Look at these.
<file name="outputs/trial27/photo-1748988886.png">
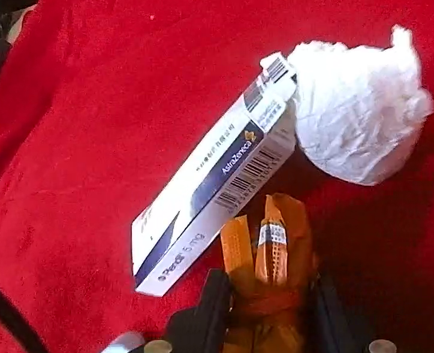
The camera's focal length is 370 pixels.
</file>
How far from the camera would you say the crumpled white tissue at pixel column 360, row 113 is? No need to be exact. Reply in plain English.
Looking through the camera, the crumpled white tissue at pixel column 360, row 113 is about 109 millimetres away.
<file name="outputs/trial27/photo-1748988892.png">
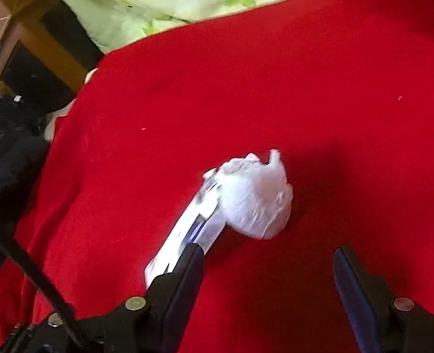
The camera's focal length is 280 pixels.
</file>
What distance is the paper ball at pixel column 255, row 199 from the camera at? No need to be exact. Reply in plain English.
In camera coordinates, the paper ball at pixel column 255, row 199 has a depth of 173 millimetres.
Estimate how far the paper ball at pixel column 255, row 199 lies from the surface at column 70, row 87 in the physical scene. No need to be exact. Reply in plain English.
Measured point to point, the surface at column 70, row 87 and the paper ball at pixel column 255, row 199 are 909 millimetres apart.
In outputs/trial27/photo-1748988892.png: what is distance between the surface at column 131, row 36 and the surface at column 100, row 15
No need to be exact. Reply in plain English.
The distance from the surface at column 131, row 36 to the surface at column 100, row 15 is 145 millimetres.
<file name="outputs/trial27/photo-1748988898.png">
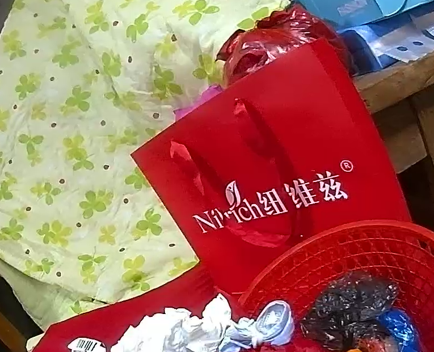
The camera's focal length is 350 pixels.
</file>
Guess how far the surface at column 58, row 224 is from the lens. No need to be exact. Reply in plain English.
The surface at column 58, row 224 is at a depth of 1190 millimetres.
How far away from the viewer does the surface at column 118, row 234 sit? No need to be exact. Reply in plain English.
The estimated depth of the surface at column 118, row 234 from the camera is 1178 millimetres.
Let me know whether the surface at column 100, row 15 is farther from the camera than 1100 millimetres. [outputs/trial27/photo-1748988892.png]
no
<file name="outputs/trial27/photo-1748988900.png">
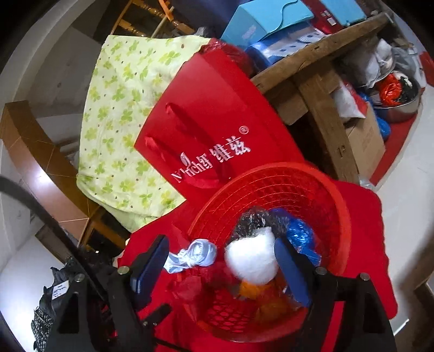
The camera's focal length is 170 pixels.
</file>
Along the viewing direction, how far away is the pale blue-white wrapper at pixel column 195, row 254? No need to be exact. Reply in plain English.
Measured from the camera, the pale blue-white wrapper at pixel column 195, row 254 is 199 millimetres away.
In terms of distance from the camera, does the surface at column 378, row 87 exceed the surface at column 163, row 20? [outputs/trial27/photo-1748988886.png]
no
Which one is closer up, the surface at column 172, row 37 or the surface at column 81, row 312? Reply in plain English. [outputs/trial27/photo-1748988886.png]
Between the surface at column 172, row 37 and the surface at column 81, row 312, the one that comes first in depth is the surface at column 81, row 312.
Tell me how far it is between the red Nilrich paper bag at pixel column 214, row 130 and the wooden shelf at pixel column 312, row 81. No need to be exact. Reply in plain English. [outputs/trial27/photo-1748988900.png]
Measured in 3D, the distance from the red Nilrich paper bag at pixel column 214, row 130 to the wooden shelf at pixel column 312, row 81 is 314 millimetres.
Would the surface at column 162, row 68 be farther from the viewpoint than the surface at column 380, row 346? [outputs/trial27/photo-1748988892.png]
yes
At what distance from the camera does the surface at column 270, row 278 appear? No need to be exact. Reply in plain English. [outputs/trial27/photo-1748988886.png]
The distance from the camera to the surface at column 270, row 278 is 103 millimetres.
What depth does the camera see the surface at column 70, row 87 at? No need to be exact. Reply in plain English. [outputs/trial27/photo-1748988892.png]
Looking through the camera, the surface at column 70, row 87 is about 837 millimetres away.
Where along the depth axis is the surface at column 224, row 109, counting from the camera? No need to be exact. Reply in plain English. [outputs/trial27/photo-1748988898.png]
As far as I can tell, the surface at column 224, row 109 is 412 millimetres from the camera.
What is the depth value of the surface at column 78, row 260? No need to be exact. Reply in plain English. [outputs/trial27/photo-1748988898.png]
The estimated depth of the surface at column 78, row 260 from the camera is 1132 millimetres.
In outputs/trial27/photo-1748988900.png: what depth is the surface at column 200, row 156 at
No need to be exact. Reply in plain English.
Looking through the camera, the surface at column 200, row 156 is about 329 millimetres away.
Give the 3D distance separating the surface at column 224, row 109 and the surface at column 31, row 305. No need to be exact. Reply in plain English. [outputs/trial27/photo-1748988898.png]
A string stretched from the surface at column 224, row 109 to the surface at column 31, row 305 would measure 1264 millimetres.
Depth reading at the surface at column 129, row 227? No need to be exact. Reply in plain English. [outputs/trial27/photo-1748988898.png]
As far as I can tell, the surface at column 129, row 227 is 1180 millimetres from the camera.
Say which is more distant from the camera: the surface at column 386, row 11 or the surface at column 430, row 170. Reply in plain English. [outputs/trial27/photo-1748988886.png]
In terms of distance to the camera, between the surface at column 386, row 11 and the surface at column 430, row 170 the larger belongs to the surface at column 386, row 11.
